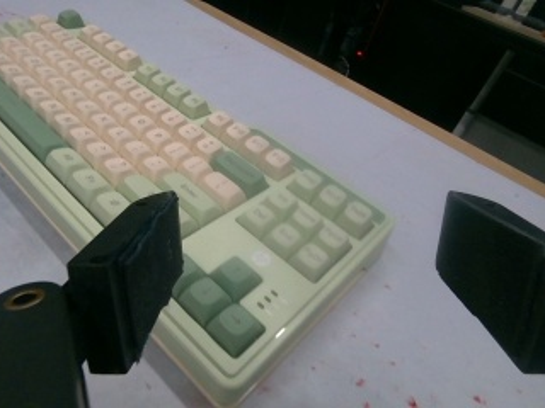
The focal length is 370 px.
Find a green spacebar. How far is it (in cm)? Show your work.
Pixel: (19, 116)
Opposite edges: (0, 119), (21, 98)
Span in the image = √((21 − 0)² + (119 − 98)²) = 30 px
Real span ≈ 1.9 cm
Depth = focal length × real span ÷ span in the image = 370 × 1.9 ÷ 30 = 23.4 cm
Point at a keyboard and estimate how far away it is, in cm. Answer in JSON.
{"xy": [101, 133], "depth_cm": 23.9}
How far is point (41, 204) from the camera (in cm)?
20.2
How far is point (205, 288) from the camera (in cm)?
16.7
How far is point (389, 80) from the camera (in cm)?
187.7
